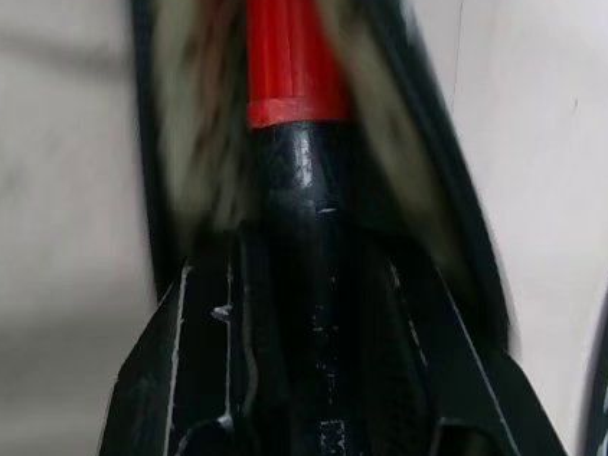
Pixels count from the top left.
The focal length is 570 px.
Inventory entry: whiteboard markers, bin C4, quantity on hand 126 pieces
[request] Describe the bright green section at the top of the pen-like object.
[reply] That section is bright red, not green.
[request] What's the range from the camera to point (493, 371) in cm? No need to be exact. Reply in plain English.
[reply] Close to 7 cm.
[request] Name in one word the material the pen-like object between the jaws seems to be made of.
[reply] Plastic
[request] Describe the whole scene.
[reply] A black and red marker-like object sits between the scuffed black jaws of a gripper. Behind it is an open, dark-edged container with a beige interior, resting on a pale surface. Parts of the view are blurry.
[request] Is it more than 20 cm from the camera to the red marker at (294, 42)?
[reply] Nope.
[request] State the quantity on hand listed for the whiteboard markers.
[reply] The listed quantity on hand is 126 pieces.
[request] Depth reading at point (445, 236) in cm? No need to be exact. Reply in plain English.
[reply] Depth: 9 cm.
